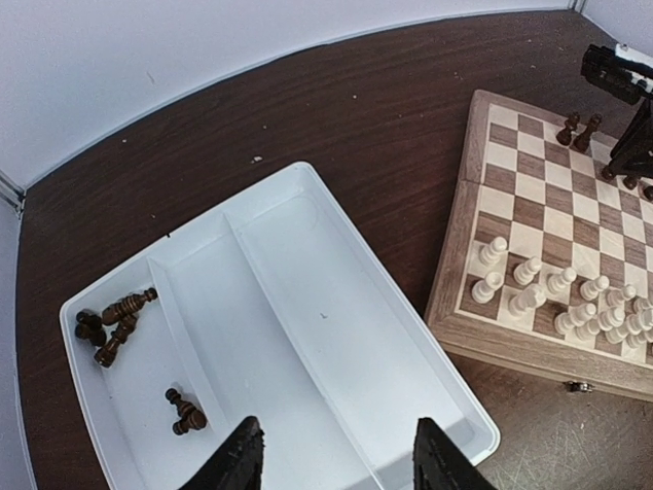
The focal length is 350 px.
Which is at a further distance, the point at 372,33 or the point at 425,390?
the point at 372,33

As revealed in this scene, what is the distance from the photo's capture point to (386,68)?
0.408 m

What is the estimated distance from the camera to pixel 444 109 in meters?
0.364

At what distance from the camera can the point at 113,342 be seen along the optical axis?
262 mm

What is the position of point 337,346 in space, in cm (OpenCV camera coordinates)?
(0.8, 7.7, 25.7)

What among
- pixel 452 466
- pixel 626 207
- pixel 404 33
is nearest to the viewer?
pixel 452 466

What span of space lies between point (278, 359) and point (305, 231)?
113 millimetres

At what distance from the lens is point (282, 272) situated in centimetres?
29.0

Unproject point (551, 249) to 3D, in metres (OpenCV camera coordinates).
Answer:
(0.189, 0.003, 0.249)

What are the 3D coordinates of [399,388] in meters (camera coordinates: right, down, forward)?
(0.054, 0.106, 0.237)

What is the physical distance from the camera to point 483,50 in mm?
420

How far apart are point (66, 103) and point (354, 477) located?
56.0 centimetres

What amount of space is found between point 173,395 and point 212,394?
0.033 meters

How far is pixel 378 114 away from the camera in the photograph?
0.368 meters

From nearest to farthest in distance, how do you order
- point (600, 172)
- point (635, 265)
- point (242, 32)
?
point (635, 265) → point (600, 172) → point (242, 32)

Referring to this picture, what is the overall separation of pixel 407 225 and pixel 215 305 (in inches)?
7.11

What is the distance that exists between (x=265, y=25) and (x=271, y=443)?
1.627ft

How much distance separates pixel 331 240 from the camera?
0.298 m

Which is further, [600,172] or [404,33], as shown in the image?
[404,33]

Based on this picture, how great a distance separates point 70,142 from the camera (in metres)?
0.420

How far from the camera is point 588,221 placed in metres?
0.256

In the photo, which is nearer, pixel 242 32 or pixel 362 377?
pixel 362 377

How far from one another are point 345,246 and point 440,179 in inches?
4.64
